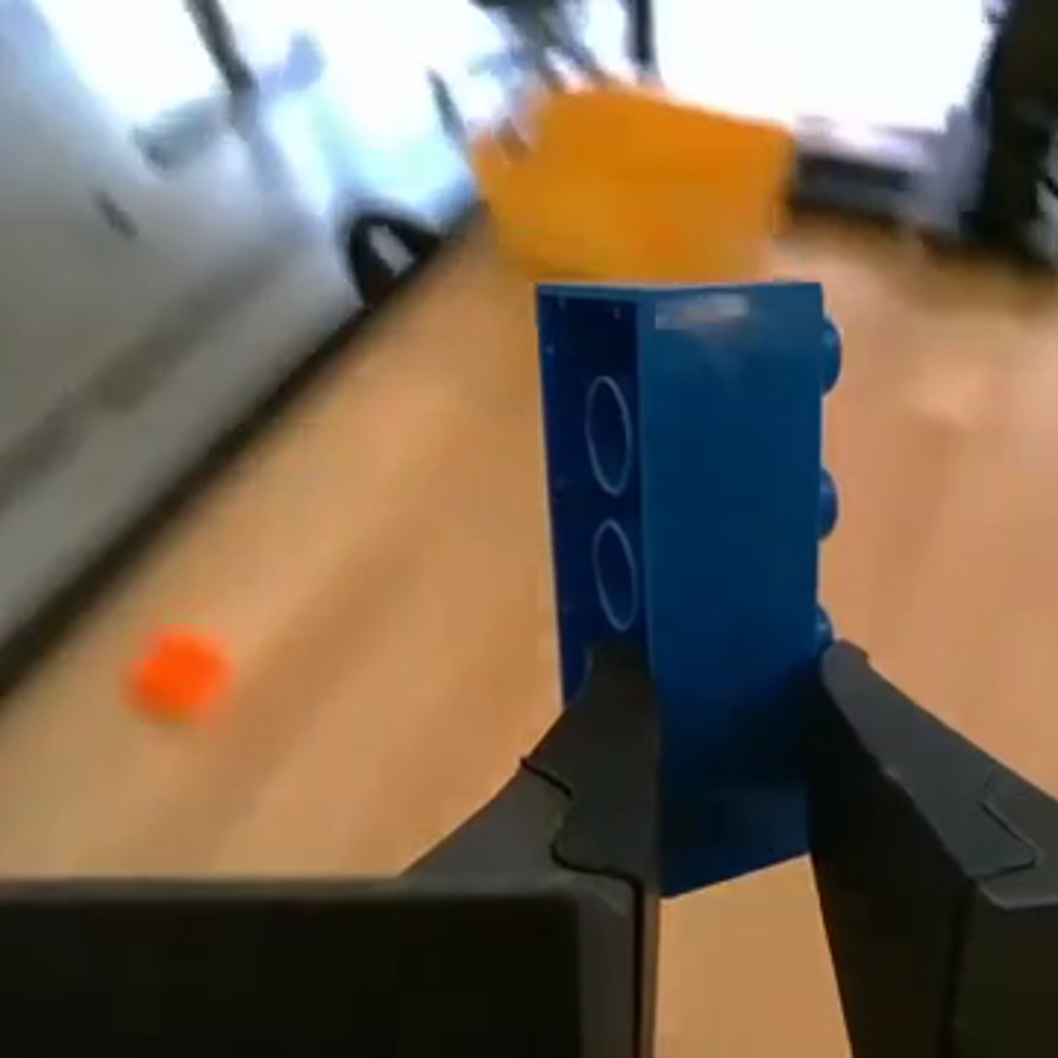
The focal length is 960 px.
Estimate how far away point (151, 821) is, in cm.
41.7
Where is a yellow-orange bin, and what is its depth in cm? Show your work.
Pixel: (636, 186)
Edges: (476, 177), (781, 188)
Span in the image = sqrt((781 - 476)**2 + (188 - 177)**2) = 305 px
True span ~ 21.9 cm
Distance from the camera = focal length * true span / span in the image = 960 * 21.9 / 305 = 68.9 cm
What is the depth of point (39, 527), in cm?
175.3
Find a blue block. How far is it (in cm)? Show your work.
Pixel: (686, 368)
Edges: (688, 290), (696, 887)
Span in the image = sqrt((696 - 688)**2 + (887 - 290)**2) = 597 px
True span ~ 6.2 cm
Distance from the camera = focal length * true span / span in the image = 960 * 6.2 / 597 = 10.0 cm
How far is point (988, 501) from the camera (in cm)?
52.4
